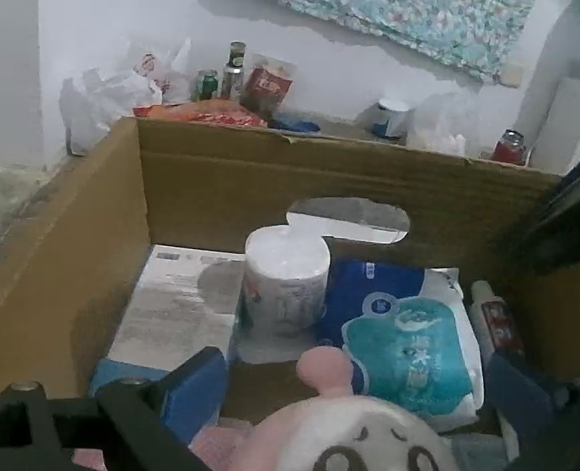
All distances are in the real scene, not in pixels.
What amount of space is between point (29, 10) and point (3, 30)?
89mm

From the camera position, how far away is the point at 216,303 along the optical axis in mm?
281

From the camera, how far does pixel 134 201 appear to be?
288 millimetres

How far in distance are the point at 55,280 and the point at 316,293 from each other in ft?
0.432

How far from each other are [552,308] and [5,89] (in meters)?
1.214

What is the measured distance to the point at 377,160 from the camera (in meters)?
0.286

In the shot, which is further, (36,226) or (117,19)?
(117,19)

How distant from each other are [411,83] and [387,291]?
4.418 feet

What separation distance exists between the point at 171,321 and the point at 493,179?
20.7 cm

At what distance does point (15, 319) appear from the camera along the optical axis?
167 millimetres

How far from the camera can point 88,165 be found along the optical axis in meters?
0.236

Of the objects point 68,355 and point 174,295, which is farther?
point 174,295

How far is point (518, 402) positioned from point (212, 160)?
226mm

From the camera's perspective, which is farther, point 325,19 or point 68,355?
point 325,19

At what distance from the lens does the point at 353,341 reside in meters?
0.235

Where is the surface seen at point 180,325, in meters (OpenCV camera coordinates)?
(-0.061, 0.049, 0.266)

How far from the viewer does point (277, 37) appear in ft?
4.699

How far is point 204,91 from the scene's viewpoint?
1376mm

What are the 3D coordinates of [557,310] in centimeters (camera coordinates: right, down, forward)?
(15.7, 4.5, 26.3)

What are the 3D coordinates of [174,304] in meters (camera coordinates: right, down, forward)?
(-0.067, 0.039, 0.279)

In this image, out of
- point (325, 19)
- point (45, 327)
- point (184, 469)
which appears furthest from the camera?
point (325, 19)

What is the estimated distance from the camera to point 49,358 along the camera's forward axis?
0.628ft

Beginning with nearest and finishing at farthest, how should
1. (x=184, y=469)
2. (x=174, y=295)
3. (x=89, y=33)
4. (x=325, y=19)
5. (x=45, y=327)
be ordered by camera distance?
1. (x=184, y=469)
2. (x=45, y=327)
3. (x=174, y=295)
4. (x=89, y=33)
5. (x=325, y=19)
